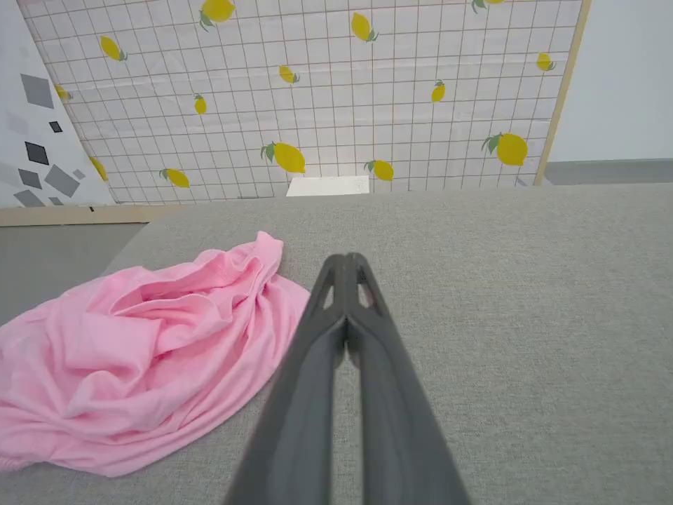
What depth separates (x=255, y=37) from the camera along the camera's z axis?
683mm

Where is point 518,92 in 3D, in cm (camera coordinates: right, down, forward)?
(38.5, -34.0, 72.3)

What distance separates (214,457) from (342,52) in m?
0.73

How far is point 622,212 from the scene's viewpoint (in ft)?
1.19

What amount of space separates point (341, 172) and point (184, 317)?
2.284 ft

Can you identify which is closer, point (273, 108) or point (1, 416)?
point (1, 416)

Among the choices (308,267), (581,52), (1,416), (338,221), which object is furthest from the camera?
(581,52)

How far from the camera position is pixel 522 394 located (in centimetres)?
21.2

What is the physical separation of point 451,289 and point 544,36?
664mm

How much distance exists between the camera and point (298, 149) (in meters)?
0.83

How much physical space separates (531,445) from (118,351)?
0.779ft

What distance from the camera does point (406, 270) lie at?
304mm

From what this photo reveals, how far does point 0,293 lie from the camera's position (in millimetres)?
827

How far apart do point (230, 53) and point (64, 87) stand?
413 millimetres

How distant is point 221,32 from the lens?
2.227 feet

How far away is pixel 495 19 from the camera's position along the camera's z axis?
0.64m

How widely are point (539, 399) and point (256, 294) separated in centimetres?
19.3

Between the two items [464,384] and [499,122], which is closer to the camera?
[464,384]

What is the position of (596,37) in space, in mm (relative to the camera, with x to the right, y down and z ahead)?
(606, -501, 774)

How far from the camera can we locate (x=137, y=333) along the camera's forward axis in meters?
0.21

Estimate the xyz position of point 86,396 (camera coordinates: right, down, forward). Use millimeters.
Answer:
(-134, 77, 181)

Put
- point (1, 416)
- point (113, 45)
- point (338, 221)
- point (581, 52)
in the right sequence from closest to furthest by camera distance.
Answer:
point (1, 416), point (338, 221), point (113, 45), point (581, 52)

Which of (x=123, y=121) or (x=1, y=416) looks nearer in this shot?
(x=1, y=416)
